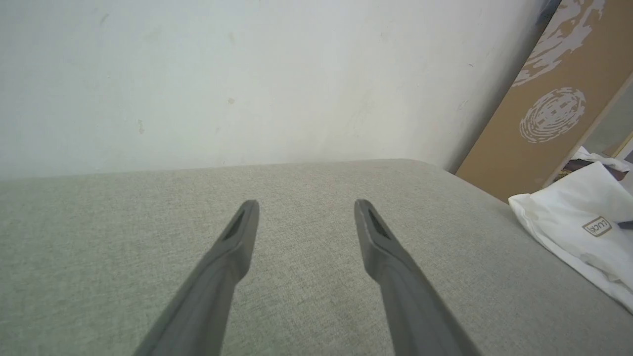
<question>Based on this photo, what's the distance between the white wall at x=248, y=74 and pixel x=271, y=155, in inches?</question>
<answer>Around 6.7 inches</answer>
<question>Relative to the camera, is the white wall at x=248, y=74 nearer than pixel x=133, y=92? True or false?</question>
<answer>False</answer>
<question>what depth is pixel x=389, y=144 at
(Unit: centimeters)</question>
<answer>Around 70.5 centimeters</answer>
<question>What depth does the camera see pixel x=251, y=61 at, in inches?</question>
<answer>Around 15.1 inches</answer>
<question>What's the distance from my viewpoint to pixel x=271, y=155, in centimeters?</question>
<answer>Around 50.7 centimeters</answer>
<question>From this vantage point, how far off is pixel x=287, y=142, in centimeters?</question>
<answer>Around 51.1 centimeters</answer>
